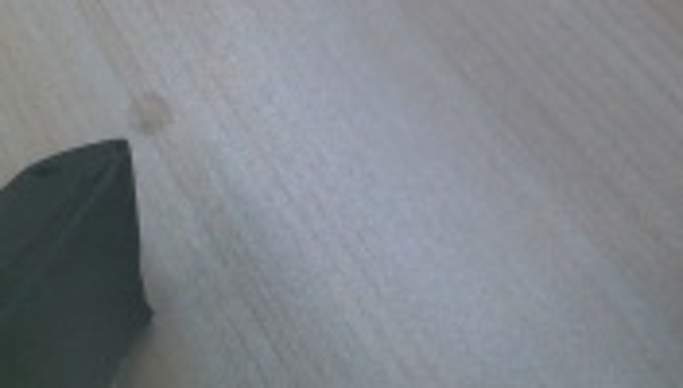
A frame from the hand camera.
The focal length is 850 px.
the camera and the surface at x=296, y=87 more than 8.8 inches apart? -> nope
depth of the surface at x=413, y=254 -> about 4.2 inches
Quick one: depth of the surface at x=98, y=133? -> about 4.6 inches
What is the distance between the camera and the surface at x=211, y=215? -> about 4.3 inches
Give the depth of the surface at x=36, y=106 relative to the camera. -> about 4.7 inches
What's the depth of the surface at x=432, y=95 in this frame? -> about 4.6 inches
